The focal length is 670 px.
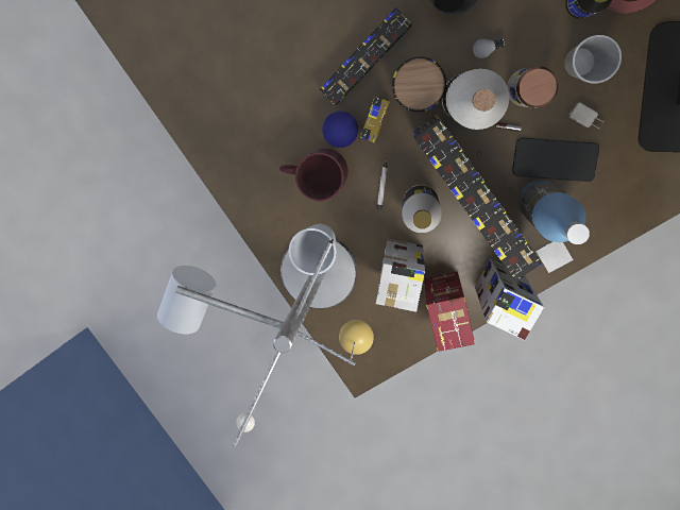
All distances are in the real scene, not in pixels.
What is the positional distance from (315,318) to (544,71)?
2.064 feet

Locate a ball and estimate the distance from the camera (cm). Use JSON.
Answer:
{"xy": [340, 129], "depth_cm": 119.4}

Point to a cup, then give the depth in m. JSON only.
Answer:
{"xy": [312, 249], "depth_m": 1.125}

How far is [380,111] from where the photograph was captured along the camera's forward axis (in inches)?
45.71

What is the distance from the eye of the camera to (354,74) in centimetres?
119.8

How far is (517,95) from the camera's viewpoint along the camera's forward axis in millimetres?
1100

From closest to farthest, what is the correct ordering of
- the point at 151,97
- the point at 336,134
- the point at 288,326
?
the point at 288,326, the point at 336,134, the point at 151,97

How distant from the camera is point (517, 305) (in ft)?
3.60

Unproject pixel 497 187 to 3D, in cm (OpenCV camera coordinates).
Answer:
(29.4, -12.6, 125.6)

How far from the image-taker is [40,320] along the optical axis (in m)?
2.10

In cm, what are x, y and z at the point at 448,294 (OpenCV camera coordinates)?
(19.0, 7.0, 117.4)

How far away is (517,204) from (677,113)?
12.06 inches

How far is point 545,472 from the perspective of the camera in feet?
6.72

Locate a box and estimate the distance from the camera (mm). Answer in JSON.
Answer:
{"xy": [366, 56], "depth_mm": 1189}

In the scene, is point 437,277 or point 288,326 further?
point 437,277

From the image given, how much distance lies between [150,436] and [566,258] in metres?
1.41

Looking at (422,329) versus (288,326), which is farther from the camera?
(422,329)

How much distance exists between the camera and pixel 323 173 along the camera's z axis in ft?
4.20

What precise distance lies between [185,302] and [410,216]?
0.40 metres

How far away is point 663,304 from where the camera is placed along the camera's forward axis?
6.204 ft

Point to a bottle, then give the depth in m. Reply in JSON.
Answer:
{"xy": [421, 208], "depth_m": 1.116}
